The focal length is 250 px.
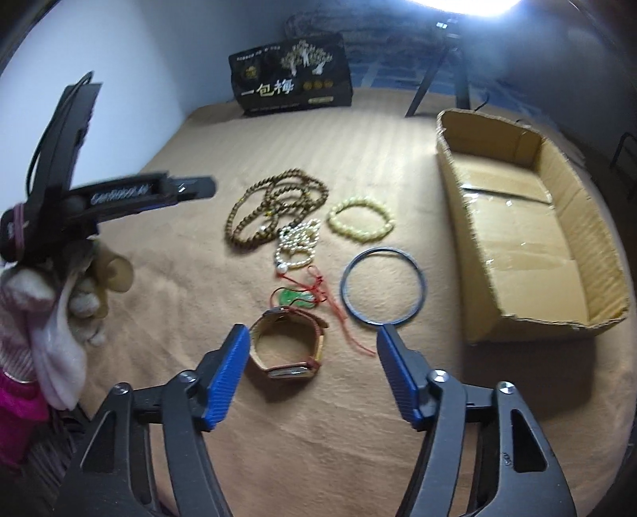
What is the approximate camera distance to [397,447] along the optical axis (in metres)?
0.125

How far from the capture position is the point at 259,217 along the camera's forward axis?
0.265 metres

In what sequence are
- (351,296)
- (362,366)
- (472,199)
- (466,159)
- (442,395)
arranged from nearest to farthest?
(442,395)
(362,366)
(351,296)
(472,199)
(466,159)

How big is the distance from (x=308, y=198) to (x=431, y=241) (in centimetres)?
13.5

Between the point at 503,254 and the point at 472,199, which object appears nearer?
the point at 503,254

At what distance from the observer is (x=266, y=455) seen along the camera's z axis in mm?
137

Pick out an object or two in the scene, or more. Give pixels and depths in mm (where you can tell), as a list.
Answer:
- leather-strap watch (288, 345): 182 mm
- dark bangle (383, 289)
- cardboard box (530, 255)
- yellow bead bracelet (361, 220)
- pearl strand (297, 243)
- tan blanket (319, 457): 131 mm

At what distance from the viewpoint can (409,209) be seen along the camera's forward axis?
9.06 inches

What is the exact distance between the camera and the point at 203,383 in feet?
0.226

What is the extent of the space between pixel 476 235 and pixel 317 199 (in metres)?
0.174

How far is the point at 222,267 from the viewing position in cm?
23.6

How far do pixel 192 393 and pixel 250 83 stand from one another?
1.705ft

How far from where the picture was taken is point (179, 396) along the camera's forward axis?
61 millimetres

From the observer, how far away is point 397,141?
301 mm

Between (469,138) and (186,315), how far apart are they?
1.283 ft

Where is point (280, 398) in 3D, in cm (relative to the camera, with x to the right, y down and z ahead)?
(-2.4, 10.0, 16.0)

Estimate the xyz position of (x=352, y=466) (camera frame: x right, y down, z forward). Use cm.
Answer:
(2.7, 13.9, 12.4)

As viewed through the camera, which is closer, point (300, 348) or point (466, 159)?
point (300, 348)
